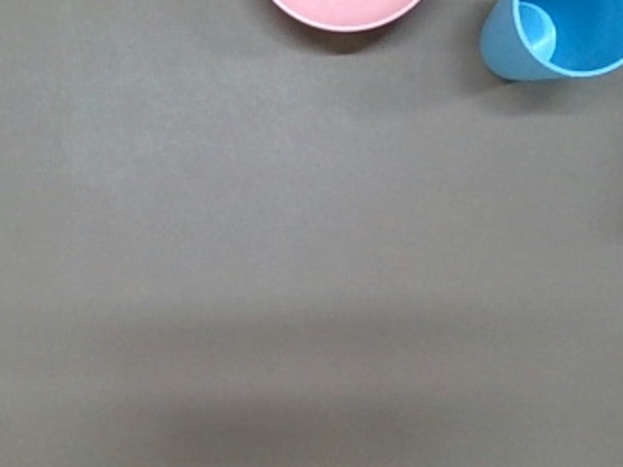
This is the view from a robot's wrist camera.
Question: How far from the camera would you say point (23, 105) is (centimeters)? Round it.
Answer: 52 cm

Question: Camera distance of point (348, 424) (centimeters)? Round it.
Answer: 55 cm

Question: Give me the direct distance from point (98, 307) to point (23, 105). Report lengths in centimeters. Round it.
Answer: 16 cm

Question: Along the viewing direction, how far away is point (98, 307) (centimeters)? Round it.
Answer: 53 cm

Question: What's the camera depth reading for point (266, 335) (centimeters)? Round it.
Answer: 54 cm

Question: Find the depth of point (304, 73). Report lengths in centimeters. Round it.
Answer: 54 cm

